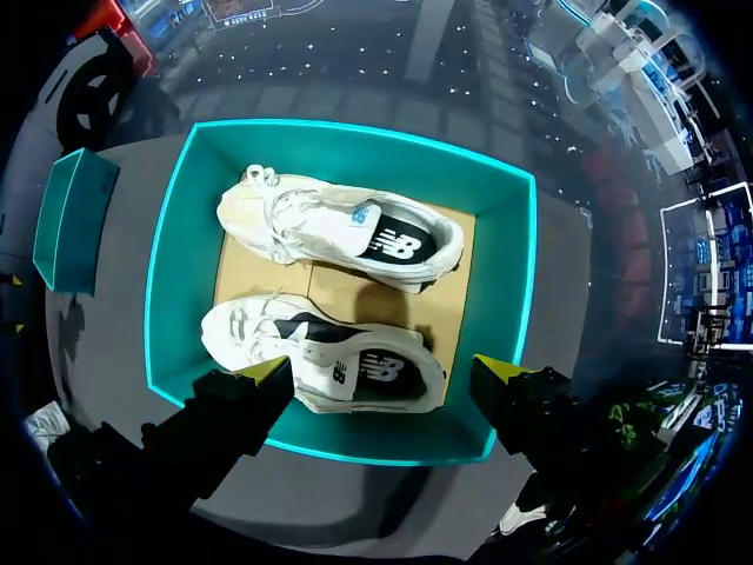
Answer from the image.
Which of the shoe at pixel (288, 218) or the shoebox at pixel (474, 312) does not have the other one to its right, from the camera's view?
the shoebox
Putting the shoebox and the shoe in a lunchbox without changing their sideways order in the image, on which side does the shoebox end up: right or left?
right
